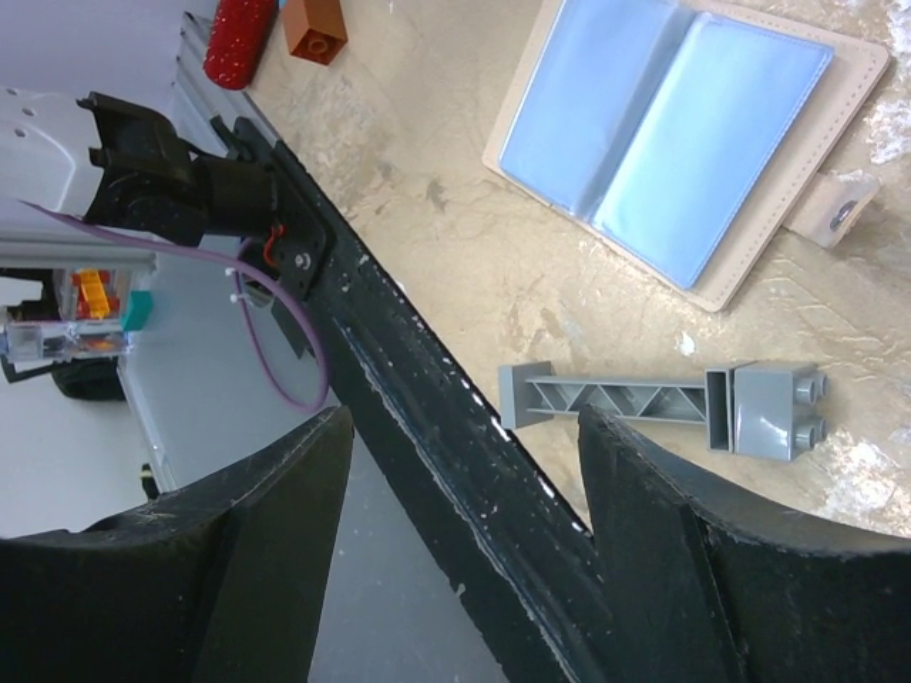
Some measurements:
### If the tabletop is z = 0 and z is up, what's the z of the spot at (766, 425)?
Its height is 1.2 inches.

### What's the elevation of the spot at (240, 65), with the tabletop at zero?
It's 0.7 inches up.

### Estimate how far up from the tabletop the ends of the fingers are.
The tips are 5.3 inches up.

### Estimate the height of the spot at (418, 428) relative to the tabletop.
It's 0.0 inches up.

